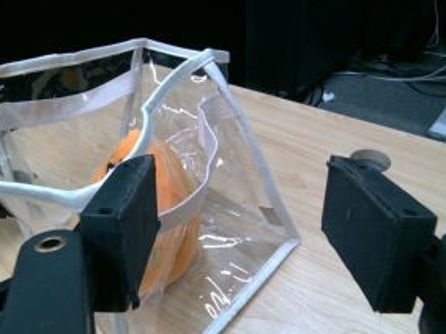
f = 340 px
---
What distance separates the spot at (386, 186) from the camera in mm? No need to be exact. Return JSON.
{"answer_mm": 83}

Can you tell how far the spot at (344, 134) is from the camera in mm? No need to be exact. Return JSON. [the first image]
{"answer_mm": 499}

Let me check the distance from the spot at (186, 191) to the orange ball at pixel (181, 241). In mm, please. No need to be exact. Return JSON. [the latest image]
{"answer_mm": 45}

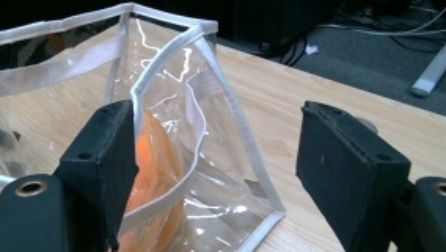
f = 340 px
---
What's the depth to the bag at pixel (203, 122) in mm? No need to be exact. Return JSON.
{"answer_mm": 252}

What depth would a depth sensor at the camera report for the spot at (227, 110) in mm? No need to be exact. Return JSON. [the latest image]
{"answer_mm": 307}

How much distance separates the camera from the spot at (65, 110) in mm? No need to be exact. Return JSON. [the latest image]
{"answer_mm": 499}

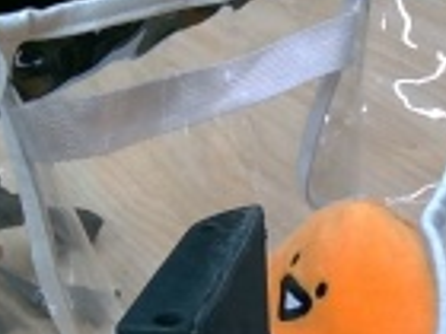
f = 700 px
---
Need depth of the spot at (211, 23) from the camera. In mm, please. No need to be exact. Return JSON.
{"answer_mm": 306}

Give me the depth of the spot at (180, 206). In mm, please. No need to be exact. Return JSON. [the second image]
{"answer_mm": 308}

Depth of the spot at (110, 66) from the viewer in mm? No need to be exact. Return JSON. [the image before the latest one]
{"answer_mm": 408}

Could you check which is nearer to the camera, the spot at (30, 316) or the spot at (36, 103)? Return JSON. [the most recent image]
{"answer": "spot at (36, 103)"}

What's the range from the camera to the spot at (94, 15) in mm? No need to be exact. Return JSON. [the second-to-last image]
{"answer_mm": 351}

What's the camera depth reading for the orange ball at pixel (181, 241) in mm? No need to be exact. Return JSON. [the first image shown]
{"answer_mm": 291}

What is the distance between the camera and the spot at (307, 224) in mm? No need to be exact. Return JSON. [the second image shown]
{"answer_mm": 357}

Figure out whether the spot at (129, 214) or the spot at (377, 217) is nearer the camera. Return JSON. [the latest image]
{"answer": "spot at (377, 217)"}

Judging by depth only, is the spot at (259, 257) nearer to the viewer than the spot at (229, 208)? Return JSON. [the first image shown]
{"answer": true}

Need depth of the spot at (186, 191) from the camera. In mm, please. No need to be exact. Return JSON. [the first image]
{"answer_mm": 282}

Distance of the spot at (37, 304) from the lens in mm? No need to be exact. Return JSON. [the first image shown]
{"answer_mm": 51}

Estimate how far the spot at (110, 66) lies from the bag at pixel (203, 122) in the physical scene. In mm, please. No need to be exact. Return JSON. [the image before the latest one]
{"answer_mm": 212}

